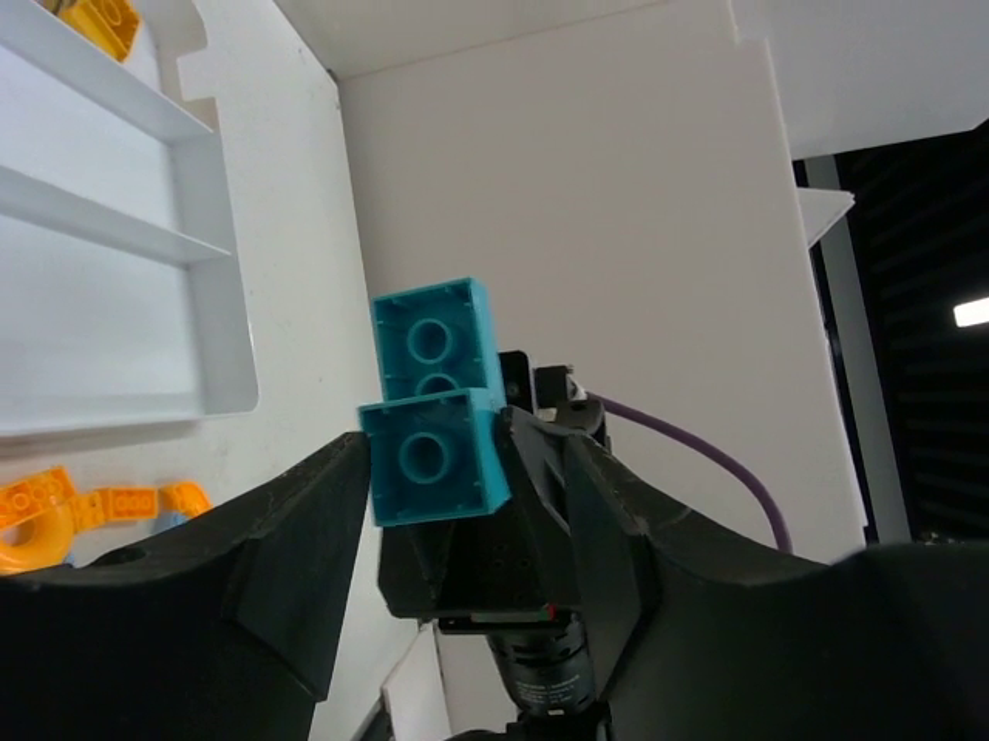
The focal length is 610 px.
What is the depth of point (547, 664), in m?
0.274
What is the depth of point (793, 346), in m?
0.722
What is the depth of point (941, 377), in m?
3.071
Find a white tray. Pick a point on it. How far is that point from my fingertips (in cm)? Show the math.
Where the fingertips would meet: at (474, 445), depth ≈ 14.9 cm
White tray: at (125, 331), depth ≈ 32.0 cm
Ahead = object depth - fingertip depth = 32.0 - 14.9 = 17.1 cm
Right of the fingertips ≈ -19.3 cm
Down from the fingertips ≈ -4.2 cm
Distance = √(ahead² + right² + down²) = √(17.1² + (-19.3)² + (-4.2)²) = 26.1 cm
